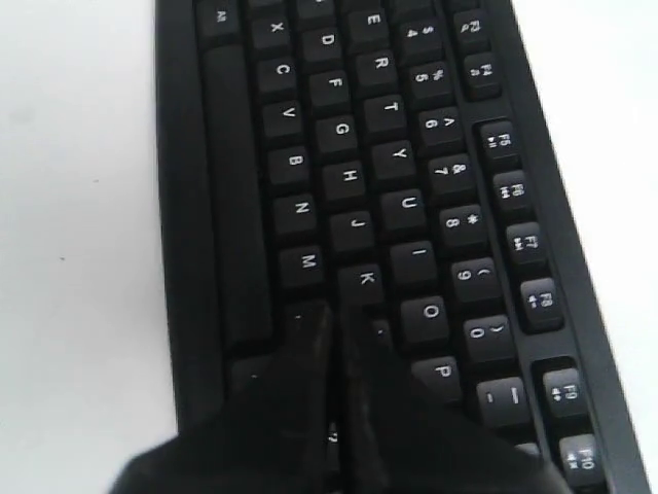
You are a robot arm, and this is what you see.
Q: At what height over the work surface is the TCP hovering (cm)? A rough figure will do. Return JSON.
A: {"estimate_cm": 7}
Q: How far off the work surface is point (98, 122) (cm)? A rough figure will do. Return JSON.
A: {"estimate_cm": 0}
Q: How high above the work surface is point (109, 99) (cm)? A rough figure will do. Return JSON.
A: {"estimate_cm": 0}
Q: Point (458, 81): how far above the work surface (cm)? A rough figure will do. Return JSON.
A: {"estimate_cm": 2}
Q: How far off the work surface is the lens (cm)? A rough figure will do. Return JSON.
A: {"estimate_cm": 19}
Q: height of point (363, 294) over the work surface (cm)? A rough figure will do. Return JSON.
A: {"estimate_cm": 2}
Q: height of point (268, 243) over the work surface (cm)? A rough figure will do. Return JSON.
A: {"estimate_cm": 2}
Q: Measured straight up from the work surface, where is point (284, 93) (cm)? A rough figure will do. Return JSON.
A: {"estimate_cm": 2}
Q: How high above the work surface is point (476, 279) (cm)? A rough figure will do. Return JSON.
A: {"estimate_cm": 2}
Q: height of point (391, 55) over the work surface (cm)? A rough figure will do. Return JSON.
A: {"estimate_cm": 2}
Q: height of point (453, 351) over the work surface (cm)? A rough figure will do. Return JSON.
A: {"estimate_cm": 2}
